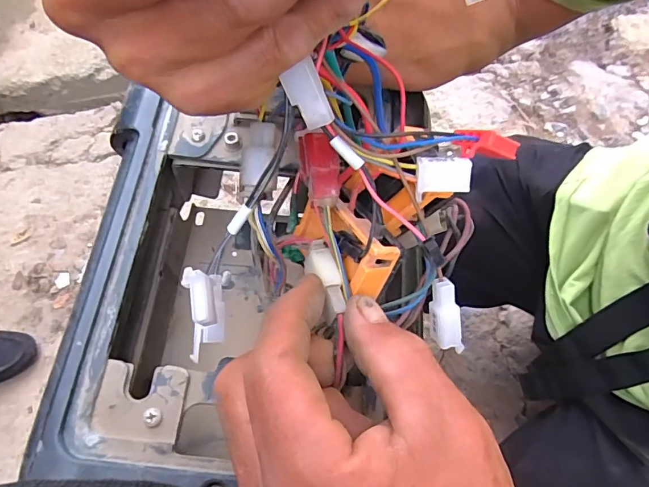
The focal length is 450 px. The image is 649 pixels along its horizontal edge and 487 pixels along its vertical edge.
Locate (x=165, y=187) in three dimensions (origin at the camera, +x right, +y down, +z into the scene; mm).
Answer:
(-103, -36, 290)

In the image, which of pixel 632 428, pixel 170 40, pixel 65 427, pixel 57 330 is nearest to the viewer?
pixel 170 40

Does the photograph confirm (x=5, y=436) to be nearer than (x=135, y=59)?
No

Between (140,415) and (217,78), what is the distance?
15.8 centimetres

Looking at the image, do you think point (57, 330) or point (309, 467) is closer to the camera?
point (309, 467)

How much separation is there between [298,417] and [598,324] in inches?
15.44

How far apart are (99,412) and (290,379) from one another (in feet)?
0.39

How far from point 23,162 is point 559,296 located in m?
1.15

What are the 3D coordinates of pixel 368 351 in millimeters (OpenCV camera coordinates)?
(16, 39, 165)

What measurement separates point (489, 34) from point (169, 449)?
0.31 metres

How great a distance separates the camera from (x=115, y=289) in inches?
9.20

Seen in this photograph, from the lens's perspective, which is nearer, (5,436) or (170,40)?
(170,40)

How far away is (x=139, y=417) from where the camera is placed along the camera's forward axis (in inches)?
8.25

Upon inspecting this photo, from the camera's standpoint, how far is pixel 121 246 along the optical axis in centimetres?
24.4

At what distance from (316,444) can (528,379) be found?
45.3 centimetres

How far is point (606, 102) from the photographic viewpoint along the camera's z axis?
43.03 inches

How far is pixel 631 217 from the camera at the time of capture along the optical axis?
43.6 centimetres

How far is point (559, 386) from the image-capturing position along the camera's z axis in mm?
463

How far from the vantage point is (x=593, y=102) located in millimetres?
1093

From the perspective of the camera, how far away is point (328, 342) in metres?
0.19

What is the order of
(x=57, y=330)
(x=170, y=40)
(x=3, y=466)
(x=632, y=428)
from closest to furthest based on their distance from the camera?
1. (x=170, y=40)
2. (x=632, y=428)
3. (x=3, y=466)
4. (x=57, y=330)

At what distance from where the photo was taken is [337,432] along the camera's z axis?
0.14m

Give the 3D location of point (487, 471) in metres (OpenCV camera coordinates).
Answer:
(0.050, 0.070, 0.141)
